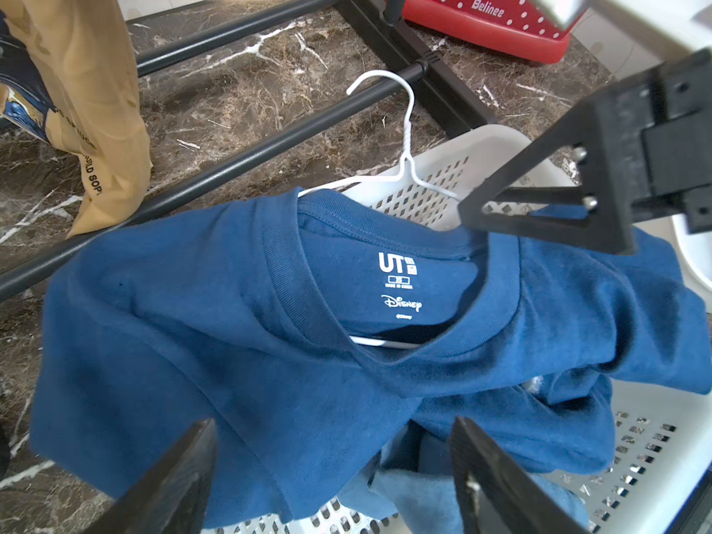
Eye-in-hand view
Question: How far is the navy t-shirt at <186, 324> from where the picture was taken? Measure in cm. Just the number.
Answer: 14.8

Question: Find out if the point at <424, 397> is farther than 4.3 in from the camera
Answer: Yes.

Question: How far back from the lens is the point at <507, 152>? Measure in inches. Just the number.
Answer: 10.9

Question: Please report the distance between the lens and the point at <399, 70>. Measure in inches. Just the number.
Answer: 16.1

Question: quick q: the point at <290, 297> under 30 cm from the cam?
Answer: Yes.

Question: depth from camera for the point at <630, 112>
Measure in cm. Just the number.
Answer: 12.8

